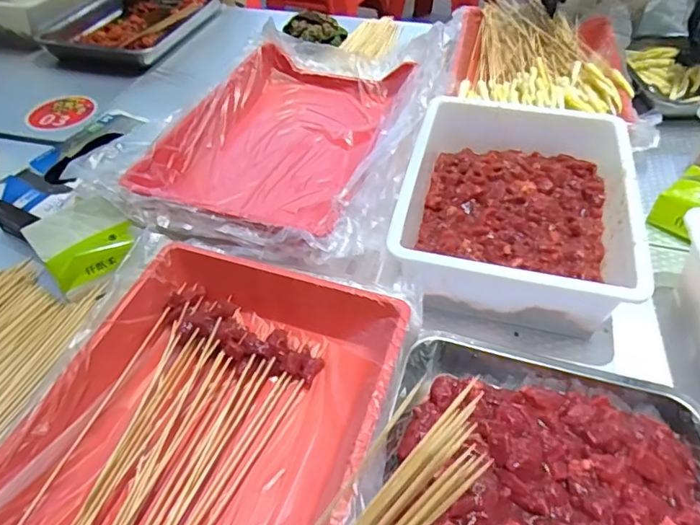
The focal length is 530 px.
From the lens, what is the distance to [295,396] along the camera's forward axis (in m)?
0.471

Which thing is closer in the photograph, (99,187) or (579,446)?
(579,446)

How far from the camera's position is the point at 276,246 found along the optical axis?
1.764 ft

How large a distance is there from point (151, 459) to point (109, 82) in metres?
0.958

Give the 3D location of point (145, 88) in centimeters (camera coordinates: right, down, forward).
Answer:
(-38.0, -32.2, 96.7)

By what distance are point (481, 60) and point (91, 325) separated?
2.392 feet

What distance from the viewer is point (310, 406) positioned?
0.465 meters

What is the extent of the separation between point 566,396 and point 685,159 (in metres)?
0.498

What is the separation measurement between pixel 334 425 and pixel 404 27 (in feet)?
3.079

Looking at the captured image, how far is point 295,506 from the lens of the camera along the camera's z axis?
1.325 ft

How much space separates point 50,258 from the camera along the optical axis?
1.831 feet

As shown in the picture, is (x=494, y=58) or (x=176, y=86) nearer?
(x=494, y=58)

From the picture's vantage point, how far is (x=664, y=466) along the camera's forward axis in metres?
0.417

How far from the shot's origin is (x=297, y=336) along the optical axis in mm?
508

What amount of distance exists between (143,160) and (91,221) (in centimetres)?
9.3

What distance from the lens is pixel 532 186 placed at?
66.1cm

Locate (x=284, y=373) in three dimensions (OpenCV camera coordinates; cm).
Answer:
(-6.0, 10.1, 47.8)

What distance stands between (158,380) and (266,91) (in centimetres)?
51.5

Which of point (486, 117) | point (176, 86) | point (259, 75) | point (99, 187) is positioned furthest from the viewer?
point (176, 86)

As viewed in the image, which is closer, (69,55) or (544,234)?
(544,234)

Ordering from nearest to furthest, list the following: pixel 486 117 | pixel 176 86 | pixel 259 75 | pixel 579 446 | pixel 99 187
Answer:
1. pixel 579 446
2. pixel 99 187
3. pixel 486 117
4. pixel 259 75
5. pixel 176 86

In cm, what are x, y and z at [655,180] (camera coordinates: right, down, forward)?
(42.5, -11.4, 74.6)

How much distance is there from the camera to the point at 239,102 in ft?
2.535
